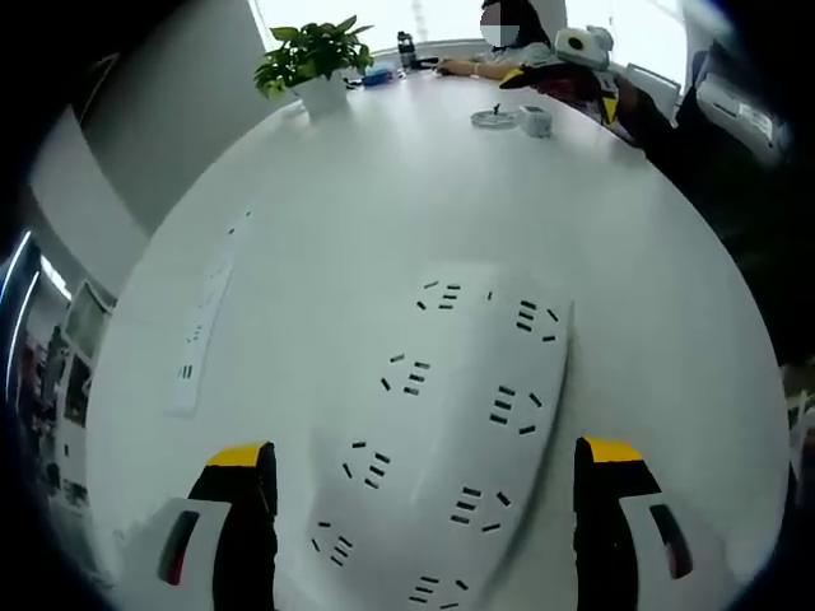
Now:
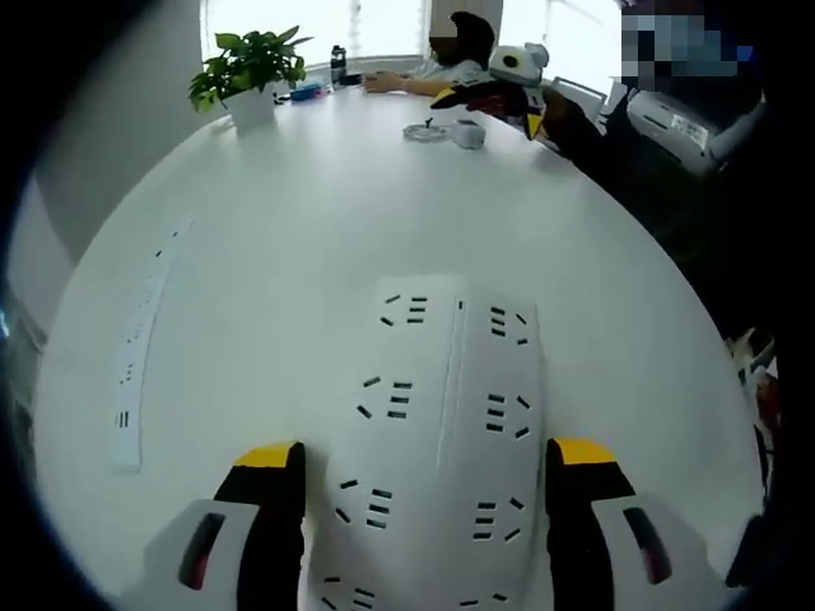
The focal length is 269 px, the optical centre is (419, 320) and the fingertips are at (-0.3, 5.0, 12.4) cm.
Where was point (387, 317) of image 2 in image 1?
[422, 301]
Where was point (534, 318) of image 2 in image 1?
[567, 316]
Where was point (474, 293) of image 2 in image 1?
[505, 285]
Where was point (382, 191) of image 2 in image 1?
[444, 178]
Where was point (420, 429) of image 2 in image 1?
[427, 408]
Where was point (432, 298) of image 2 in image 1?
[465, 287]
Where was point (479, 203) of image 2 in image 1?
[538, 193]
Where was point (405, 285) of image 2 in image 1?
[445, 272]
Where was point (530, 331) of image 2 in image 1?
[560, 329]
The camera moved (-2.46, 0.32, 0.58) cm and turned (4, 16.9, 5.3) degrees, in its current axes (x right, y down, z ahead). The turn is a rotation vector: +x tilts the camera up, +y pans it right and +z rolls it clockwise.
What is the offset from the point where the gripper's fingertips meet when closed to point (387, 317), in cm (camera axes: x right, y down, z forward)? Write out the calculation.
Match in image 1: (422, 301)
Lens distortion: small
With the camera's turn undone = (422, 301) rotated by (-4, -16.9, -5.3) degrees = (340, 323)
Shift in x = 340 - 387 = -47 px
Pixels from centre = 340 - 419 = -79 px
Depth = (focal length * move right - pixels from centre * move ahead) / shift = (269 * (-2.46) - (-79) * 0.58) / (-47) = (-661.74 - (-45.82)) / (-47) = -615.92 / (-47) = 13.1 cm
Right of the camera = (x - centre x) * depth / focal length = (387 - 419) * 13.1 / 269 = -1.6 cm
Down from the camera = (y - centre y) * depth / focal length = (317 - 320) * 13.1 / 269 = -0.1 cm
From the fingertips = (right, down, depth) - fingertips = (-1.6, -0.1, 13.1) - (-0.3, 5.0, 12.4) = (-1.3, -5.1, 0.7) cm
Between the fingers? no
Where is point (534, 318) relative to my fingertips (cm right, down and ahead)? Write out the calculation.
Match in image 1: (567, 316)
Lens distortion: too large to triangulate
Estimated depth: about 13.6 cm
Right of the camera: about 6.2 cm
Down from the camera: about -0.1 cm
From the fingertips = (right, down, depth) - fingertips = (6.2, -0.1, 13.6) - (-0.3, 5.0, 12.4) = (6.5, -5.1, 1.2) cm
Between the fingers? no
